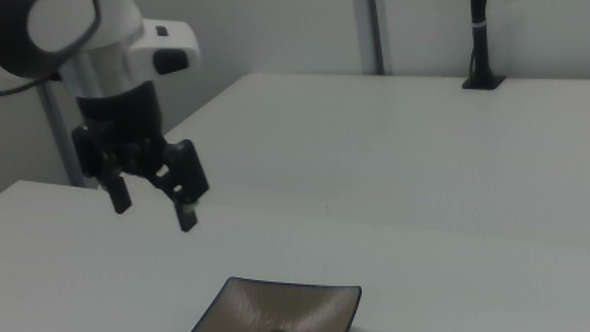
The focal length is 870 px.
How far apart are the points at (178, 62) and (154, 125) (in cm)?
7.1
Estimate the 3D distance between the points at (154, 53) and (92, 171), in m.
0.185
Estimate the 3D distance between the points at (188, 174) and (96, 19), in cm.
17.9
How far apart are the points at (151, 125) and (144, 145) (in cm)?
2.3
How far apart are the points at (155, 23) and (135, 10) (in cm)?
3.8
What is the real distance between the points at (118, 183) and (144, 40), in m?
0.196
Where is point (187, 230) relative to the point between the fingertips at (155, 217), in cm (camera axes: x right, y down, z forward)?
3.8, 1.5, -3.0
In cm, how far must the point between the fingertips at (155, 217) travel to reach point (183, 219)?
5.3
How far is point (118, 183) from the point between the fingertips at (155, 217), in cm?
5.5
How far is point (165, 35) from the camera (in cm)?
80.5
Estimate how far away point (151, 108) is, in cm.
83.6
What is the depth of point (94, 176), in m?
0.931
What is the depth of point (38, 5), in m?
0.673
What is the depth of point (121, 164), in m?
0.889
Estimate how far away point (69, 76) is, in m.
0.792
